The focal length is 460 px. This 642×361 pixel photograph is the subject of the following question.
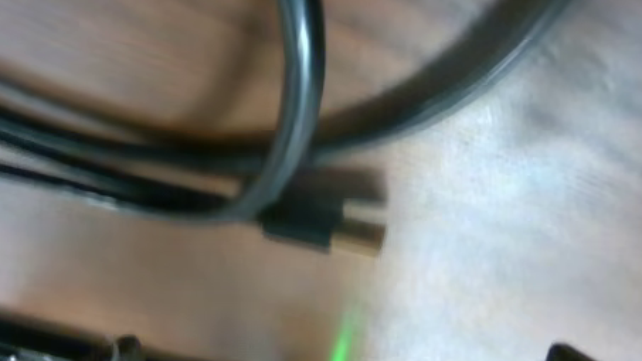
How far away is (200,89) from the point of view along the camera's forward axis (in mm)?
99

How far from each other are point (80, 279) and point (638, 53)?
234 mm

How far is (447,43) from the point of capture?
3.03 inches

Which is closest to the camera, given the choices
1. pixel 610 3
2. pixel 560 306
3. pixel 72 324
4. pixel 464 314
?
pixel 610 3

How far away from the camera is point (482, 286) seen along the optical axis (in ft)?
0.470

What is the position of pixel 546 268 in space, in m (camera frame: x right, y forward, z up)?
(0.064, 0.126, -0.025)

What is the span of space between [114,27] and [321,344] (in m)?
0.181

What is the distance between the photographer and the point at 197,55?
0.092 metres

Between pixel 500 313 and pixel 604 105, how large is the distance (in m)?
0.099

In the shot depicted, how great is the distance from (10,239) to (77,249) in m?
0.032

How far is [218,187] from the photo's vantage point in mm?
126

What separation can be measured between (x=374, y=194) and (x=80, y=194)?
0.286ft

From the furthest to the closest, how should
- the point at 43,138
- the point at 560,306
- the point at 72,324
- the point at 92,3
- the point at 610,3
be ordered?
the point at 72,324 > the point at 560,306 > the point at 43,138 > the point at 92,3 > the point at 610,3

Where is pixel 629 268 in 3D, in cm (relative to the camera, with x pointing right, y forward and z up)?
(8.3, 11.7, -2.4)

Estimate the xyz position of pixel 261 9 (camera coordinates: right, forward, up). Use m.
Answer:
(-0.010, 0.080, 0.029)

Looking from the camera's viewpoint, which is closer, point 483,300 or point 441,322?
point 483,300

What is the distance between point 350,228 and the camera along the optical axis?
0.123m

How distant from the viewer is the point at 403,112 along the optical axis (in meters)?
0.091

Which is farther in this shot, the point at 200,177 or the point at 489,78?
the point at 200,177

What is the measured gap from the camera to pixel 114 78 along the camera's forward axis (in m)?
0.103

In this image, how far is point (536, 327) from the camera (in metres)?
0.160

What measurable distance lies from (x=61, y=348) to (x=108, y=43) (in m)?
0.310
